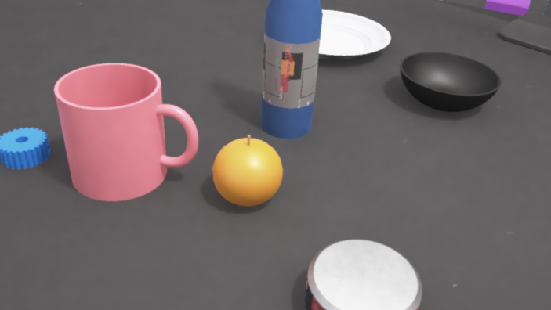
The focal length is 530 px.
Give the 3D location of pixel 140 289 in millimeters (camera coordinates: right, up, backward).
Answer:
(-104, -104, -418)

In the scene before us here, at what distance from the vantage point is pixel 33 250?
44.6 cm

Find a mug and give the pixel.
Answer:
(117, 135)

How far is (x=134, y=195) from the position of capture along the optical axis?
0.51 m

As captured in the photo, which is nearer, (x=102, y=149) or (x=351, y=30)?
(x=102, y=149)

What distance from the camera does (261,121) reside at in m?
0.62

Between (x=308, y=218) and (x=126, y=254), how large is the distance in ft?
0.54

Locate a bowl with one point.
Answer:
[448,80]

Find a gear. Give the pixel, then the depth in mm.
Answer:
[23,148], 531 mm

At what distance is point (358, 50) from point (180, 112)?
0.42 metres

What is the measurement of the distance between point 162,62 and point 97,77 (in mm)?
242

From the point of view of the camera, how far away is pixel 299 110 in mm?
590

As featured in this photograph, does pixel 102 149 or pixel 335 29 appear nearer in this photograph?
pixel 102 149

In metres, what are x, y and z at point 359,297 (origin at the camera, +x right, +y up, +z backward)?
(0.059, -0.101, -0.376)

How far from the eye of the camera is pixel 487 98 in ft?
2.12

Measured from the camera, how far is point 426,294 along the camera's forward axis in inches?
16.80

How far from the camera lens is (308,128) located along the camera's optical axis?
0.62 m

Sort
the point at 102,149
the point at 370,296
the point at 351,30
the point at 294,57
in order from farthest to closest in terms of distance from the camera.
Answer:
the point at 351,30
the point at 294,57
the point at 102,149
the point at 370,296

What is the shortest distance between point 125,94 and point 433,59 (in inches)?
16.79

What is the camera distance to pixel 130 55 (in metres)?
0.77
